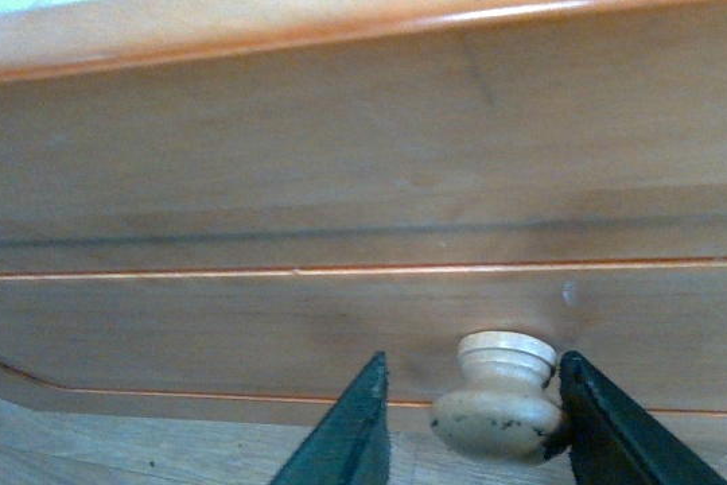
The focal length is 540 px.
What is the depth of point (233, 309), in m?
0.101
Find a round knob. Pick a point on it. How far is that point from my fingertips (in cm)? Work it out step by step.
Where the fingertips would meet: at (464, 363), depth ≈ 10.0 cm
Round knob: at (500, 415), depth ≈ 8.6 cm
Forward = object depth − fingertip depth = 8.6 − 10.0 = -1.4 cm
Right of the fingertips ≈ 0.5 cm
Down from the fingertips ≈ 0.5 cm
Total distance = √(forward² + right² + down²) = √((-1.4)² + 0.5² + 0.5²) = 1.6 cm
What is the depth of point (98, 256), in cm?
9.1
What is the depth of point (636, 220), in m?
0.067
